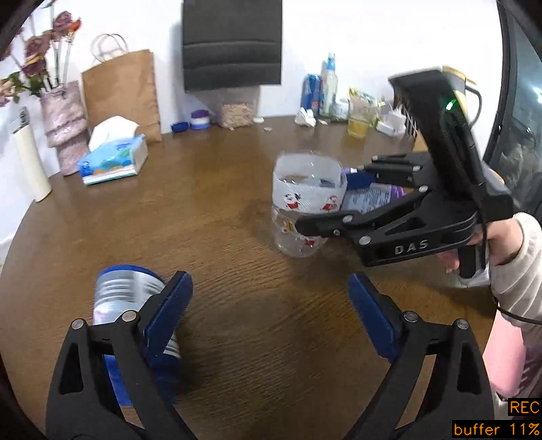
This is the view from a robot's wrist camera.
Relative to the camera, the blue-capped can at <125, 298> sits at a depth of 4.1 in.
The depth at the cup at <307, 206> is 6.3 in.
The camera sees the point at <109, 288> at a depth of 4.2 in.
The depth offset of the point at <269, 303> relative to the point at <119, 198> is -4.1 in.
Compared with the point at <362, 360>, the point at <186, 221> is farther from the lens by 4.6 in.
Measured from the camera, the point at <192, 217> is 9.8 in away.
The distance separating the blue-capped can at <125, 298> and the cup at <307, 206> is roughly 5.8 in.
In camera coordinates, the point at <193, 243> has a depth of 8.5 in.
